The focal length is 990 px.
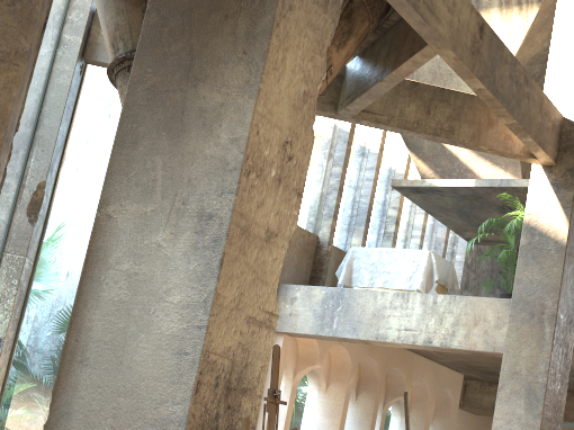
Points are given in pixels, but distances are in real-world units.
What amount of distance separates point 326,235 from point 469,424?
7.00m

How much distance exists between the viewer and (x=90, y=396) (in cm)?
585

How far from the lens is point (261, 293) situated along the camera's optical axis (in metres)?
5.90

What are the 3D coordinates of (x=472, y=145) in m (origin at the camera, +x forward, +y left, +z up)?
(12.15, -2.29, 0.86)

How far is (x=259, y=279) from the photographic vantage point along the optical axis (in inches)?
232

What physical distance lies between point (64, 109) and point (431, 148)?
6471 millimetres

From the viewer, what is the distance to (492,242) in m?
18.1

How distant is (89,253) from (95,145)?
4806 centimetres

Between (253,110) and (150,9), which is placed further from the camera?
(150,9)

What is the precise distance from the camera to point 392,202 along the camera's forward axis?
17.5m

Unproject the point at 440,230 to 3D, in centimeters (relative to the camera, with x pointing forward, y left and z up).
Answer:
(1902, -298, -29)

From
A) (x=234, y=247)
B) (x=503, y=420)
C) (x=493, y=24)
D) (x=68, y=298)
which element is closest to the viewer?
(x=234, y=247)

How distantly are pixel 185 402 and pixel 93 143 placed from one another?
160ft

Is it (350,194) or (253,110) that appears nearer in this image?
(253,110)

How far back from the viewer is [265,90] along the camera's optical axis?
19.4ft

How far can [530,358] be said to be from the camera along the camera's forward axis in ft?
37.9

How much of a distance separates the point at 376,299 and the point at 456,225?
177 inches

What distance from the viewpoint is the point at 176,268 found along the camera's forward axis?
5789mm

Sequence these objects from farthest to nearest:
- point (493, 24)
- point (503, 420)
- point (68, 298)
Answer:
1. point (68, 298)
2. point (493, 24)
3. point (503, 420)

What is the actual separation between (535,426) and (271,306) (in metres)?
6.36

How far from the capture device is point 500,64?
10.7m

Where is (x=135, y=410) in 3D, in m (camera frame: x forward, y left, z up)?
(5.62, 0.85, -1.10)
